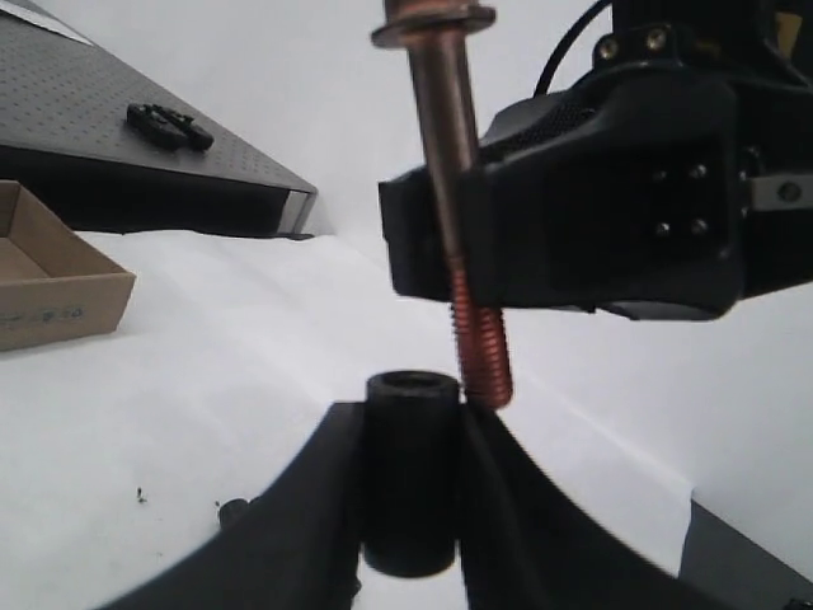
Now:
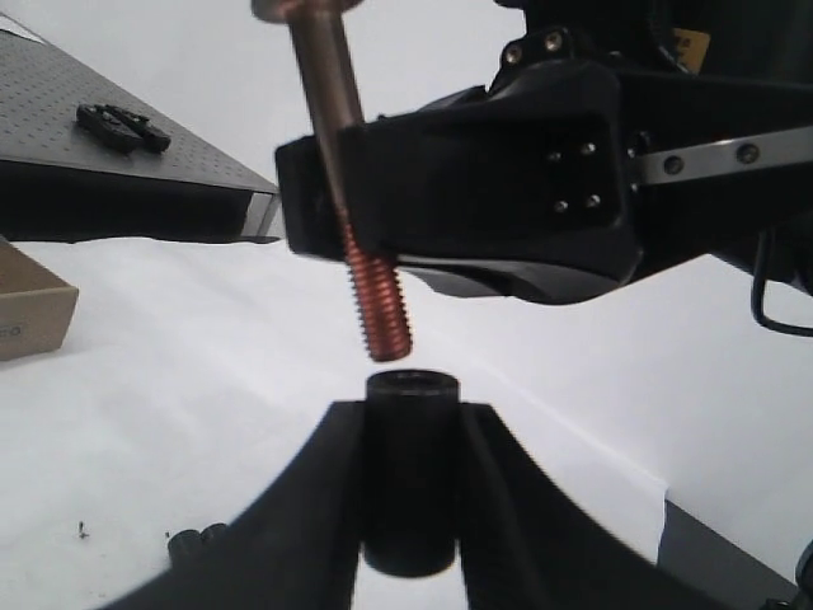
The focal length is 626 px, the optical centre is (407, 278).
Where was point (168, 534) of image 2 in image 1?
[218, 503]
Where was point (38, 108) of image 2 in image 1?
[90, 107]
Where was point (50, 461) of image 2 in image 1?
[110, 433]
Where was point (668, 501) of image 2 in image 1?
[694, 501]
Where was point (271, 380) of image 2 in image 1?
[308, 368]
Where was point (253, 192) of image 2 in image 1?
[290, 190]
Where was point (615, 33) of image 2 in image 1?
moved
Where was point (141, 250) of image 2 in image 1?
[187, 243]
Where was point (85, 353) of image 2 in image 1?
[138, 337]
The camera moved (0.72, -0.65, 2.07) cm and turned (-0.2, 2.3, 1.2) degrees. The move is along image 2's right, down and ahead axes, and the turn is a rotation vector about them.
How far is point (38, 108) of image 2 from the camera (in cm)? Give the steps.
Same point in image 1: (90, 107)
Lens distortion: small
With the camera's turn undone = (90, 107) rotated by (0.2, -2.3, -1.2) degrees = (54, 108)
Shift in x = 54 - 38 = 16 px
Pixels from centre = 54 - 407 = -353 px
Depth = (focal length * move right - pixels from centre * move ahead) / shift = (626 * 0.72 - (-353) * 2.07) / 16 = (450.72 - (-730.71)) / 16 = 1181.43 / 16 = 73.8 cm
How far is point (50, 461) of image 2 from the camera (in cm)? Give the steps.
Same point in image 1: (110, 433)
Lens distortion: small
With the camera's turn undone = (110, 433) rotated by (0.2, -2.3, -1.2) degrees = (82, 440)
Shift in x = 82 - 50 = 32 px
Pixels from centre = 82 - 407 = -325 px
Depth = (focal length * move right - pixels from centre * move ahead) / shift = (626 * 0.72 - (-325) * 2.07) / 32 = (450.72 - (-672.75)) / 32 = 1123.47 / 32 = 35.1 cm
